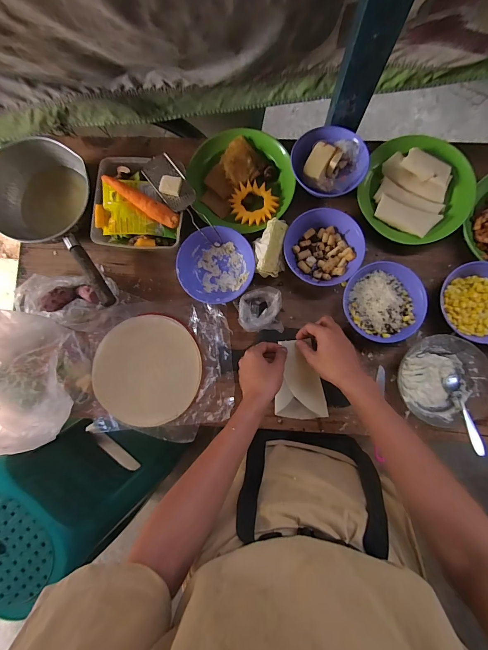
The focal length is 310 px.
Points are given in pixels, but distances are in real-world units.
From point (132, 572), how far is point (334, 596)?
0.188 metres

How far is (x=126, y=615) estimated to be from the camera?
0.845 ft

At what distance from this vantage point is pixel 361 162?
62.2 centimetres

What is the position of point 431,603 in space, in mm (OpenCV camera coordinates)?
(146, 216, 239)

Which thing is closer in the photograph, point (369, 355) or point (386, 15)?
point (386, 15)

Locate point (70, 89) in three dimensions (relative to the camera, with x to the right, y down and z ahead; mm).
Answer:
(-460, -627, 818)

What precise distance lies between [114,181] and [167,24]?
1.187 ft

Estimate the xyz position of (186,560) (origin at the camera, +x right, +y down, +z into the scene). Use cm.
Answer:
(-6.7, 27.3, 35.6)

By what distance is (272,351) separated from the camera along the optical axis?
0.555m

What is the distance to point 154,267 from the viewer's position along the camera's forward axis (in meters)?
0.644

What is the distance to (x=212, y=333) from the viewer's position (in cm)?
61.3

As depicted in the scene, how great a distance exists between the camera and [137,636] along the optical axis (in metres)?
0.244

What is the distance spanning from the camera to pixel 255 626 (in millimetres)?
222

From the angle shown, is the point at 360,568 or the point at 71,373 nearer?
the point at 360,568

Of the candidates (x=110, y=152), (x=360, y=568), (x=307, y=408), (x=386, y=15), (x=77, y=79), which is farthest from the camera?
(x=77, y=79)

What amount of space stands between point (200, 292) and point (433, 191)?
0.518 m

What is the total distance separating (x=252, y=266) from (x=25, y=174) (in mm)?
536

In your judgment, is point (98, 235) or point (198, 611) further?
point (98, 235)

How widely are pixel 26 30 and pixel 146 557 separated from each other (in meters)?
0.960

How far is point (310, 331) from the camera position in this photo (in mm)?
537

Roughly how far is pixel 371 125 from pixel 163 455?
196.1cm

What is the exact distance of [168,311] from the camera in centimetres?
63.1

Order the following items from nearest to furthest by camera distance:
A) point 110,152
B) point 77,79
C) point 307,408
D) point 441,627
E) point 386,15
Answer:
point 441,627, point 386,15, point 307,408, point 110,152, point 77,79
